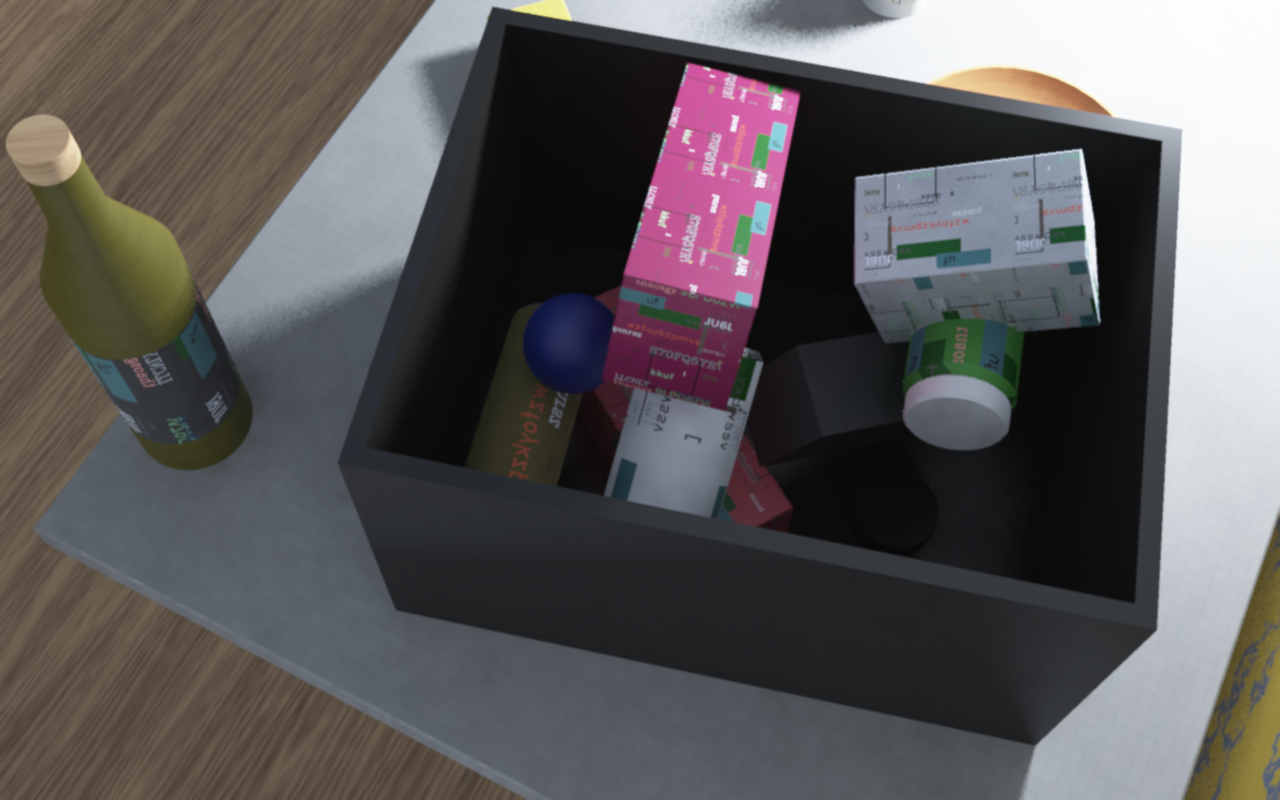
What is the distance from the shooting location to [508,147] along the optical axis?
3.031 ft

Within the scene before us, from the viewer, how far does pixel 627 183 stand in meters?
0.961

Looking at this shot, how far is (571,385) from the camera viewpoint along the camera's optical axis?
812 mm

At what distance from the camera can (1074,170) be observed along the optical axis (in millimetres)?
751

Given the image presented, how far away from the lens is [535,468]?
2.674ft

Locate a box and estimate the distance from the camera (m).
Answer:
[703,239], 0.735 m

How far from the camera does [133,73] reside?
195.0cm

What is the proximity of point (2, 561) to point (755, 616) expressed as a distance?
1150 mm

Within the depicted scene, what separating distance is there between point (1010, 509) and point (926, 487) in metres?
0.061

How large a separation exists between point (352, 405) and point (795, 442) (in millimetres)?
315

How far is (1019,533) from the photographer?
94.2cm

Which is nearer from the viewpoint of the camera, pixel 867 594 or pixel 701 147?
pixel 867 594

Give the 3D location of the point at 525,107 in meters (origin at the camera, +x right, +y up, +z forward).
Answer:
(-0.071, 0.183, 0.912)

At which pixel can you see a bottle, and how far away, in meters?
(131,307), 0.786 meters

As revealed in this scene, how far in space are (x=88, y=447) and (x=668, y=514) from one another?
1.187m

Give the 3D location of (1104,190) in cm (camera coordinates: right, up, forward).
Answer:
(27.5, 12.4, 86.5)

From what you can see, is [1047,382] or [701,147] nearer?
[701,147]

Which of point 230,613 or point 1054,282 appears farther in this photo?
point 230,613

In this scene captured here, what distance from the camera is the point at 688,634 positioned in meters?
0.835
